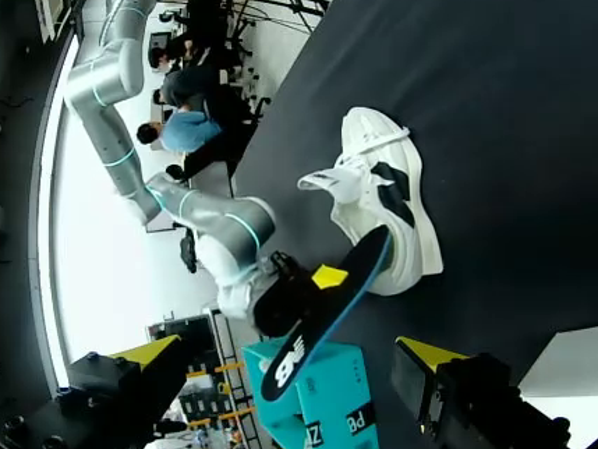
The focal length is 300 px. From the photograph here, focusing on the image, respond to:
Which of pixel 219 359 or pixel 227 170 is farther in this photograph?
pixel 227 170

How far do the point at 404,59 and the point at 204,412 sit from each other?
3133 millimetres

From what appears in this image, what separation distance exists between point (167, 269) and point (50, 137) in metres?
2.248

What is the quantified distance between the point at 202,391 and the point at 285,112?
2790 mm

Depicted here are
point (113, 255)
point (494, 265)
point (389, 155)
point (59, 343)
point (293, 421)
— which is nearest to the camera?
point (494, 265)

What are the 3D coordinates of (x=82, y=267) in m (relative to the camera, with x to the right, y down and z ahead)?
(-2.433, 0.468, 2.651)

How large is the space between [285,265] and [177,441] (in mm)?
3520

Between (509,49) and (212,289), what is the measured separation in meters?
3.407

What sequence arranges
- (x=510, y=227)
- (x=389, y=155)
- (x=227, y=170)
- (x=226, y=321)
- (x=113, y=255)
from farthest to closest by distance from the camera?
(x=227, y=170) > (x=226, y=321) > (x=113, y=255) > (x=389, y=155) > (x=510, y=227)

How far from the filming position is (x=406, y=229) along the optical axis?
0.366 meters

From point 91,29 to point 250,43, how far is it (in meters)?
3.208

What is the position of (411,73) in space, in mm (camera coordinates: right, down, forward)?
(168, -224, 372)

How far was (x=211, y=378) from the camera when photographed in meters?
2.573

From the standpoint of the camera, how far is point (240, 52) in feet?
10.400

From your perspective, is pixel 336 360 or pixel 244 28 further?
pixel 244 28

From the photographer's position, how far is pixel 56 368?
1.965 metres

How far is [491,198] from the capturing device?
0.298 m

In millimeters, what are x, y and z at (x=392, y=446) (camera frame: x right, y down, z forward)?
(202, 464, 466)

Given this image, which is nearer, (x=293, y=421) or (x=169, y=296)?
(x=293, y=421)

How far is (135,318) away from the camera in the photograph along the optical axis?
2785mm

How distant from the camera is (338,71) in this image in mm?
525

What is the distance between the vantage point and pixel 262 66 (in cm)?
272.6

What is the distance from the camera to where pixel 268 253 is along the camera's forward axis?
3.227 feet
